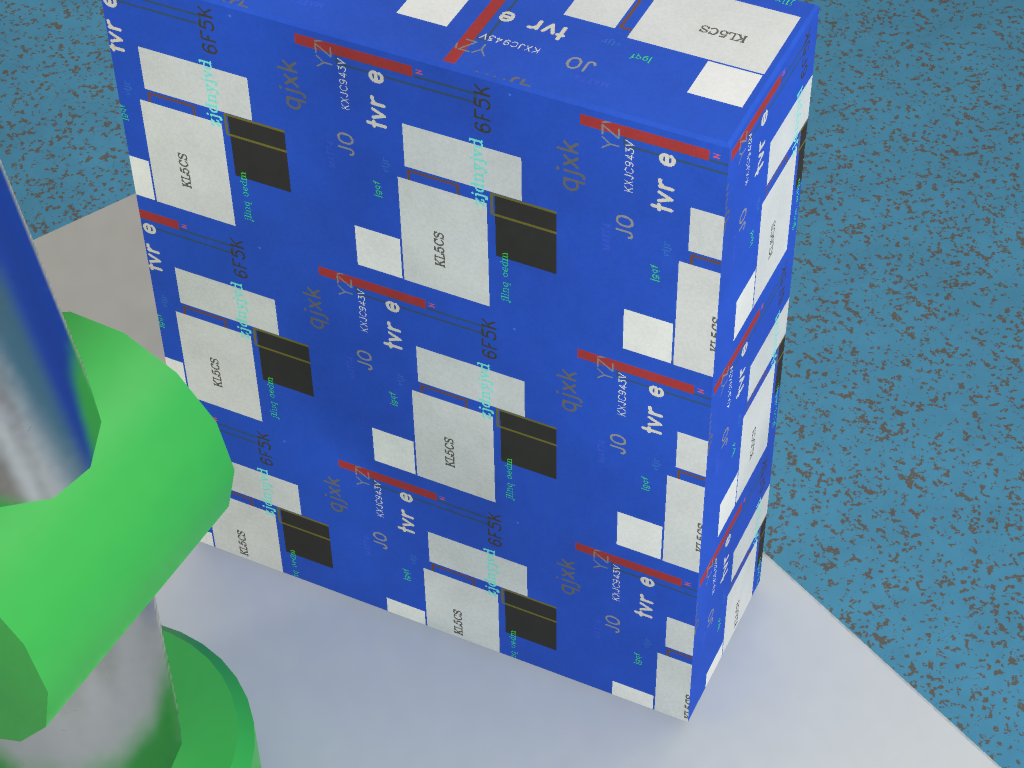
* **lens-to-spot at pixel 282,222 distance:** 0.54 m.
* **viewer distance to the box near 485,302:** 0.52 m.
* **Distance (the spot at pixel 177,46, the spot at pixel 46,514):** 0.12 m.
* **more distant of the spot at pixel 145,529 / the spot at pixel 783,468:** The spot at pixel 783,468.
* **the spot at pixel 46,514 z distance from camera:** 0.46 m.
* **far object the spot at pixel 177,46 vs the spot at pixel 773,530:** The spot at pixel 773,530.
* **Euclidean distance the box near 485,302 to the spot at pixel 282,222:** 0.06 m.
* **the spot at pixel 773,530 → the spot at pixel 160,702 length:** 1.00 m.
